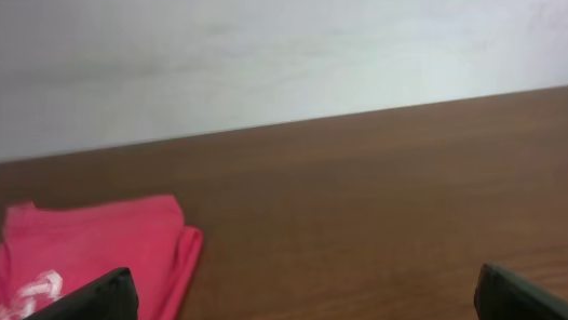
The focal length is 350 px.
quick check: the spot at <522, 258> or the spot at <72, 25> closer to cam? the spot at <522, 258>
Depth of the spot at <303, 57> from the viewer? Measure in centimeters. approximately 57.9 cm
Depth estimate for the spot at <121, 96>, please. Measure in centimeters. approximately 58.3 cm
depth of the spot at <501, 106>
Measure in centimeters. approximately 58.8 cm
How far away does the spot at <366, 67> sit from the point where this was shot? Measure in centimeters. approximately 59.6 cm
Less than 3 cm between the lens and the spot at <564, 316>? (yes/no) no
